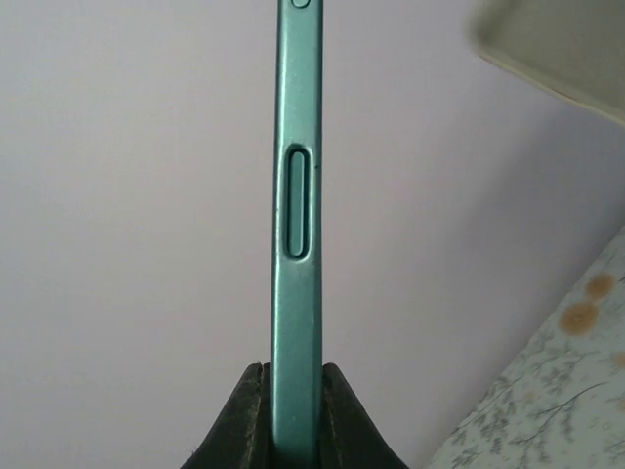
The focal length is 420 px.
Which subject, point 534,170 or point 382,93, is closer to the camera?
point 382,93

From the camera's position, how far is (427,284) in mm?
463

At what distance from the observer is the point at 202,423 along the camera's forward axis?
1.495 ft

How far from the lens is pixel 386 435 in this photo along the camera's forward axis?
0.496m

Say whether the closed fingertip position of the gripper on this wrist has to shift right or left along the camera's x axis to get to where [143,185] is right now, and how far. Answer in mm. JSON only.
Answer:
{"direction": "left", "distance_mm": 159}

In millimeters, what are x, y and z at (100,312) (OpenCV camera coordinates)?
(-215, 78, 412)

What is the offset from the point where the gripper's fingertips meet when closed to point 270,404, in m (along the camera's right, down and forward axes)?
(-0.003, -0.005, -0.023)

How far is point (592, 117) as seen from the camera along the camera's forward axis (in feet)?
1.485

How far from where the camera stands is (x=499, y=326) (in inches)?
19.22

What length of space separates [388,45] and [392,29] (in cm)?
1.4

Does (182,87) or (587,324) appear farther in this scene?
(587,324)

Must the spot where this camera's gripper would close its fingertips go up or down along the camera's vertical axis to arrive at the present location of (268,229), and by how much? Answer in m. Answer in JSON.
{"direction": "up", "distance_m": 0.040}

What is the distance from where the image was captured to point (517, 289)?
48.2 centimetres

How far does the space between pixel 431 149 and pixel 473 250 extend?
119mm

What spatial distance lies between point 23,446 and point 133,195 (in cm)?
29.7

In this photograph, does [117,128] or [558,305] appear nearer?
[117,128]

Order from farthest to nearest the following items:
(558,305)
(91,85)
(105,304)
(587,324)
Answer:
(558,305) → (587,324) → (105,304) → (91,85)

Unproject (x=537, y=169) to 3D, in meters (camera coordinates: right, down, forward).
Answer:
(0.234, -0.068, 0.455)

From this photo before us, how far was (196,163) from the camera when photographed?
0.400 meters

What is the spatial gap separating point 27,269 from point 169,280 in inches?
5.40

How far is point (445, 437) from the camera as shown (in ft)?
1.663

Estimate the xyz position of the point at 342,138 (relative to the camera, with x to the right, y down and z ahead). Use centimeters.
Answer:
(2.8, -9.4, 41.4)

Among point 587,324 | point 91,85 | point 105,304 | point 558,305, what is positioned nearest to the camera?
point 91,85

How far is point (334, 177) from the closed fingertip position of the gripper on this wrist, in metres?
0.339

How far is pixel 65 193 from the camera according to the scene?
15.27 inches

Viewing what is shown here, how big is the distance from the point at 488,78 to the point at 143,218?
36.6cm

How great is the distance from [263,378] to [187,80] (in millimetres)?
365
